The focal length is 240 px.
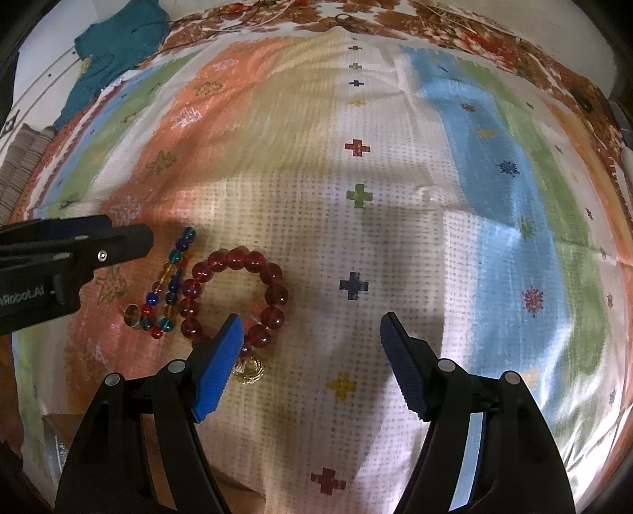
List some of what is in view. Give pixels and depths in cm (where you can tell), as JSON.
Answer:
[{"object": "red bracelet", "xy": [234, 293]}, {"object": "coloured beads", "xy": [170, 289], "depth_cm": 14.3}, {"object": "ring", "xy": [131, 315]}, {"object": "bedspread", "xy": [396, 237], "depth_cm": 13.8}]

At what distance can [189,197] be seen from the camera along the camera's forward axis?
157 millimetres

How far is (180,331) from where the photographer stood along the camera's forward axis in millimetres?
134

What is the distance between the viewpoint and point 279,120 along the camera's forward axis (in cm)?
19.3

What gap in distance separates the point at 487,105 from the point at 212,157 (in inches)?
13.05

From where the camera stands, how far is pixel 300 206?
152 mm

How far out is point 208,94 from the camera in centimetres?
22.8

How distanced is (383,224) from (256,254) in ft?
0.258

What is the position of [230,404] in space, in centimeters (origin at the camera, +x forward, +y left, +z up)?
(11.7, 5.0, -8.4)

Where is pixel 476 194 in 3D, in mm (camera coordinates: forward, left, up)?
(152, -122, 49)

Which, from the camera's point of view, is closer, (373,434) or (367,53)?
(373,434)

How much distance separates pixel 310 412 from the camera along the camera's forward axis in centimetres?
11.0

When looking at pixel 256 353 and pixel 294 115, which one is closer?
pixel 256 353

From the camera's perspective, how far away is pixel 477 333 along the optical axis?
0.393 feet

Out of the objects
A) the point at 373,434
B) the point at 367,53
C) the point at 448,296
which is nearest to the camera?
the point at 373,434

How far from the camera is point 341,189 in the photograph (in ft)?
0.487

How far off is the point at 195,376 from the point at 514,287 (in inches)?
7.46
